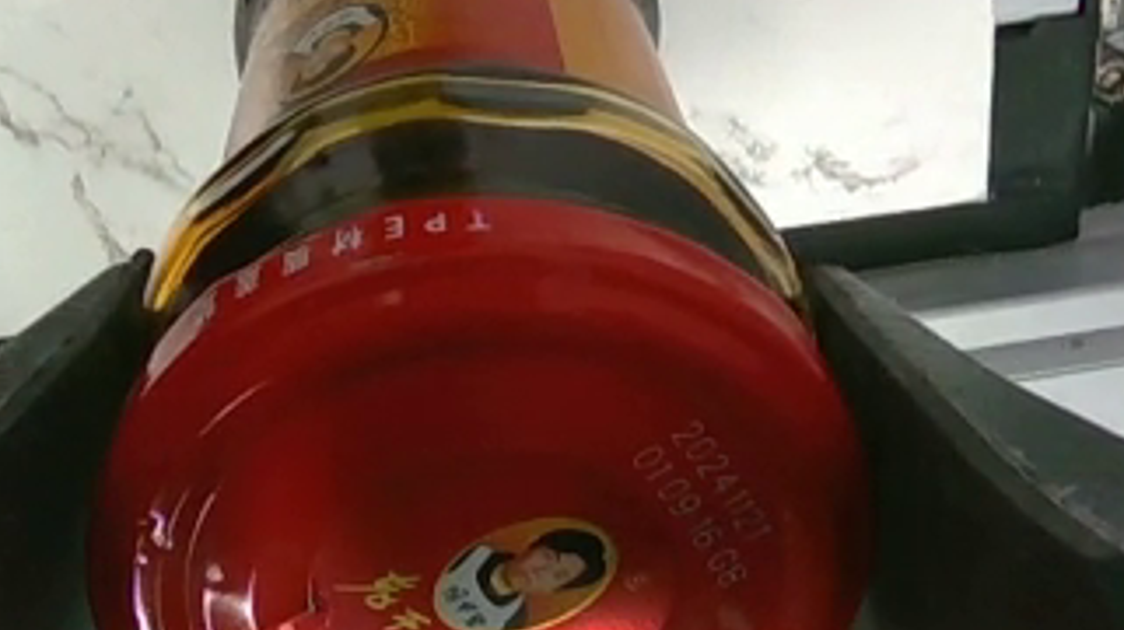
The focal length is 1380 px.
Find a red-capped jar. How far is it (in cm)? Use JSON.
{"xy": [484, 526], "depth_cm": 10.7}
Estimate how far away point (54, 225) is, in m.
0.248
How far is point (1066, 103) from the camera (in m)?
0.270
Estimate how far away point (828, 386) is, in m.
0.110
